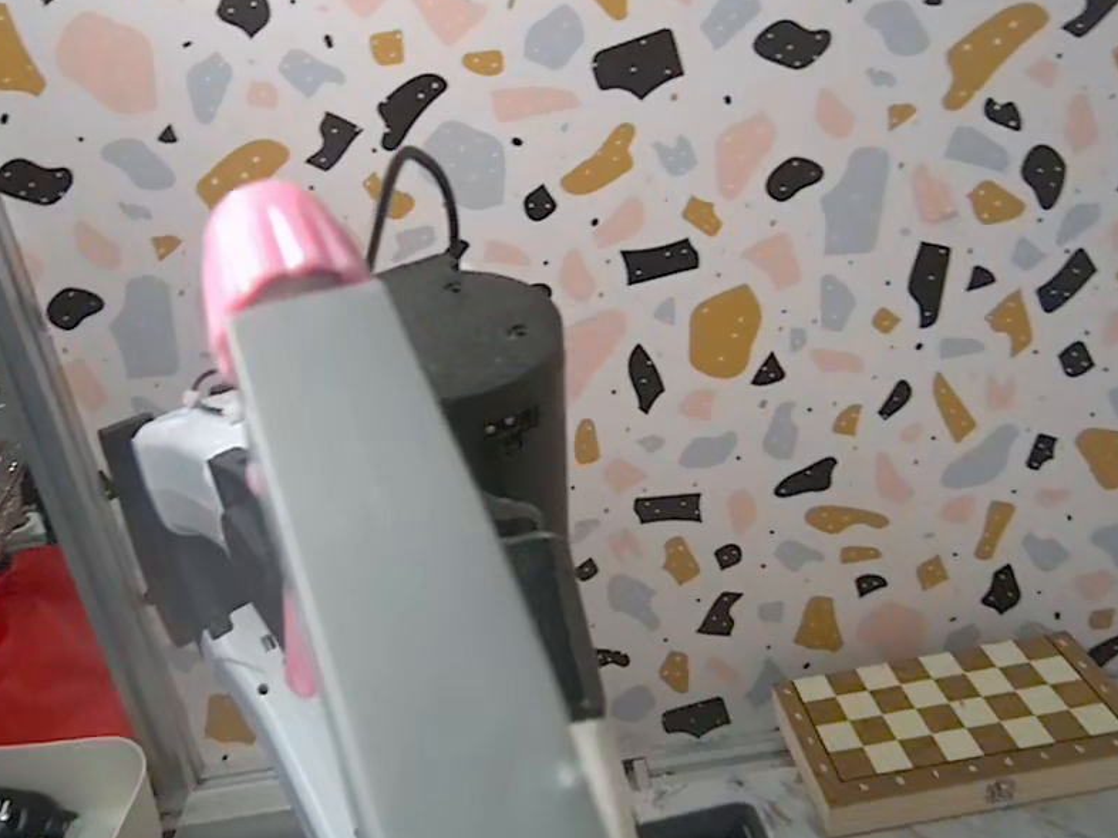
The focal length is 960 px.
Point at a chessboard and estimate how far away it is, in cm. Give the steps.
Pixel: (979, 729)
Opposite edges: (958, 651), (986, 808)
Span in pixels = √((986 - 958)² + (808 - 651)²) = 159 px
Physical span ≈ 12.0 cm
Depth = focal length × physical span / span in pixels = 960 × 12.0 / 159 = 72.5 cm
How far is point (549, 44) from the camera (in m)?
0.61
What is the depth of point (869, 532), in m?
0.76
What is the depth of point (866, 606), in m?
0.79
